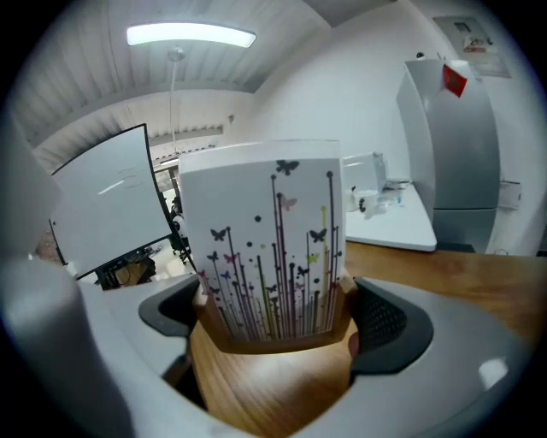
Where in the image can you see a butterfly-printed card?
269,240

